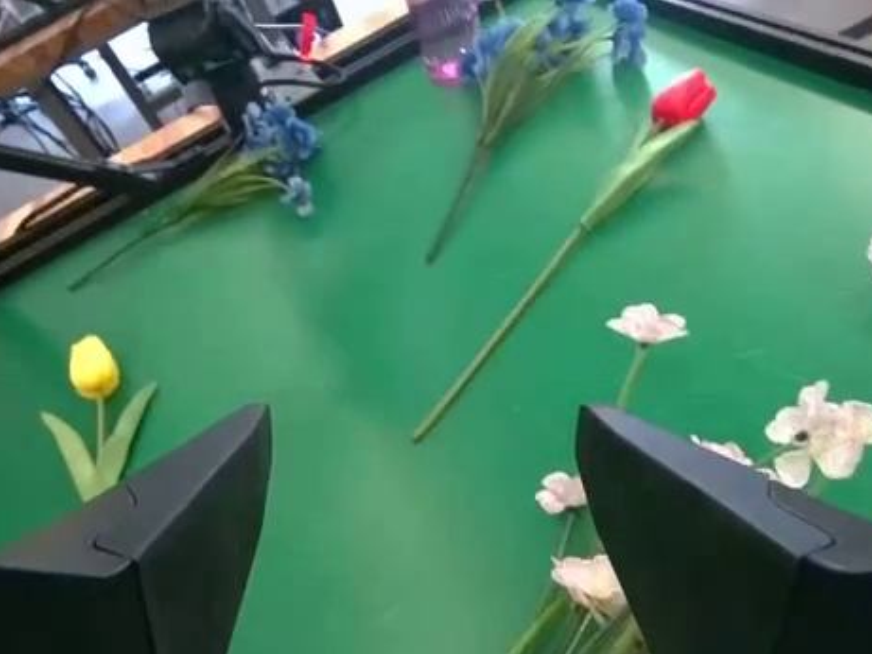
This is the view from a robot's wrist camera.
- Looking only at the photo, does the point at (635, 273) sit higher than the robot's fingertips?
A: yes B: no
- A
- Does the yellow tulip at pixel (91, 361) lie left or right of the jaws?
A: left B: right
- A
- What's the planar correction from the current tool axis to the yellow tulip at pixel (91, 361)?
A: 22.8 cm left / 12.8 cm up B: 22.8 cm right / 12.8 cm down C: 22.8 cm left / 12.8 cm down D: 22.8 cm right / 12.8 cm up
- C
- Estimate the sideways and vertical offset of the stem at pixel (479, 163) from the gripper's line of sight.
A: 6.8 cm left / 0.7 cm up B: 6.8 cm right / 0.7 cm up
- B
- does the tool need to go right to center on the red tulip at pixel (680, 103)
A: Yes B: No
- A
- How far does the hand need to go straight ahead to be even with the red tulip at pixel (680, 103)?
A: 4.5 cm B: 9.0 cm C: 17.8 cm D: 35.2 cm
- D
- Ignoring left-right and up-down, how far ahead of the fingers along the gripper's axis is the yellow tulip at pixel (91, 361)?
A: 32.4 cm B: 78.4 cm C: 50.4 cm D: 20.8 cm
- A
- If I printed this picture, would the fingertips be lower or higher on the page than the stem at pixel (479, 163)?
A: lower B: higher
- A
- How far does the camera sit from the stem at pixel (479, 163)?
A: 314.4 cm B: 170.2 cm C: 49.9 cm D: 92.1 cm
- C
